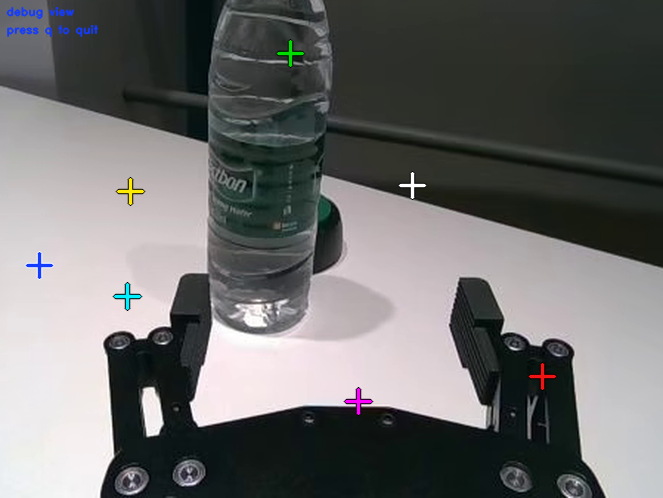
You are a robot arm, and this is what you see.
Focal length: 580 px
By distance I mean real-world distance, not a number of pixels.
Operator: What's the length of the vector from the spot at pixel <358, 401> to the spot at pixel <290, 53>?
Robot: 177mm
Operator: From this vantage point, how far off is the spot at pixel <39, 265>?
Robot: 374mm
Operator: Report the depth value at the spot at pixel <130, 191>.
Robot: 476mm
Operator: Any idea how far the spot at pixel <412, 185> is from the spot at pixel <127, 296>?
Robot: 705mm
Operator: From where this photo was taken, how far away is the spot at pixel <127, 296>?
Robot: 357mm
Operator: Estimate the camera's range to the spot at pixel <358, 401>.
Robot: 307mm
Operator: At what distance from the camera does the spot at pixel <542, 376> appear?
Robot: 144mm
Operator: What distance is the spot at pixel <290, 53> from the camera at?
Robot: 267mm
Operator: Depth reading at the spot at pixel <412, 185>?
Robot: 996mm
